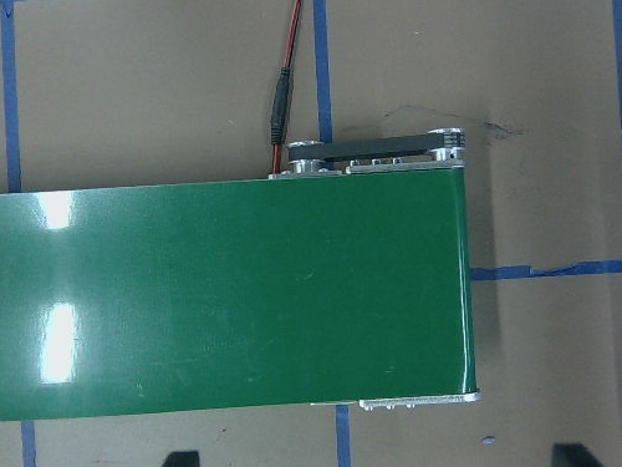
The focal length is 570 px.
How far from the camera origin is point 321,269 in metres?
0.38

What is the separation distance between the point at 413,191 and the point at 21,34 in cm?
32.6

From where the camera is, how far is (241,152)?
1.476 ft

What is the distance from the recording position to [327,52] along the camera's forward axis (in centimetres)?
45.0

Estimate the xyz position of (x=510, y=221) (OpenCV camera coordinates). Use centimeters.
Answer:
(15.7, -1.0, 44.7)

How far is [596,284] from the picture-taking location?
0.45 m

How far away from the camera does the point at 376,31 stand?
1.476 ft

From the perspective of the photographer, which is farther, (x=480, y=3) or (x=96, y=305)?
(x=480, y=3)

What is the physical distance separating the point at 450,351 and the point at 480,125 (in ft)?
0.60

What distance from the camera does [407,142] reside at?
38.6 centimetres

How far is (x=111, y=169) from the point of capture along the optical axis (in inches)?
17.78

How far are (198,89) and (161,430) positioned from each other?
26.7cm

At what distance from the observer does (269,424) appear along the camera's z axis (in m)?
0.45

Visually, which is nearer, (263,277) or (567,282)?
(263,277)

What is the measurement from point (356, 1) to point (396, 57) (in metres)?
0.05

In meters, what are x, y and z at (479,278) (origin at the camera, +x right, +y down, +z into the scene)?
(0.132, 0.035, 0.447)

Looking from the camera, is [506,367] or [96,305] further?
[506,367]

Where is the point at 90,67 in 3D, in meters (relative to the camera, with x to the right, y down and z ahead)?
(-0.170, -0.128, 0.453)

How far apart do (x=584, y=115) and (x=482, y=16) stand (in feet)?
0.37

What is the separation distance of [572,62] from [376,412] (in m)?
0.32

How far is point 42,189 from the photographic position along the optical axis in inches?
17.80
